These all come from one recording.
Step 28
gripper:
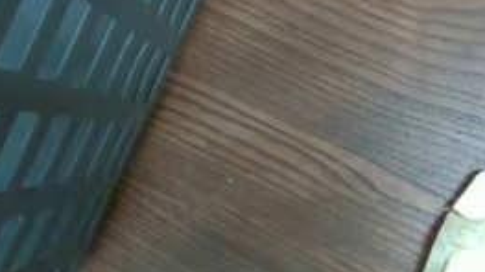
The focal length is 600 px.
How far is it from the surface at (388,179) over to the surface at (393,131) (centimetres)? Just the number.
2.6
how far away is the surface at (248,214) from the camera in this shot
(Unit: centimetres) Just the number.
33.4
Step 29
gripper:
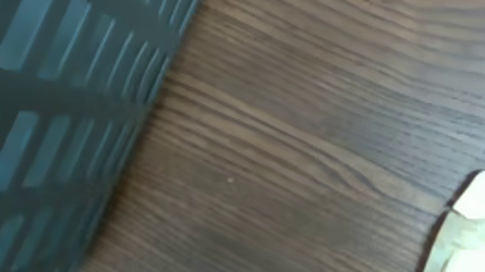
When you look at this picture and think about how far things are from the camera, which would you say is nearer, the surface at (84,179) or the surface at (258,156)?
surface at (84,179)
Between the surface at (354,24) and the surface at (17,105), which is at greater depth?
surface at (354,24)
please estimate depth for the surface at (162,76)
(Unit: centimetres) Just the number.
32.9
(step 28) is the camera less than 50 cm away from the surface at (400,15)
Yes
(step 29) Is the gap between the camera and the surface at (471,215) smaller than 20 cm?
No
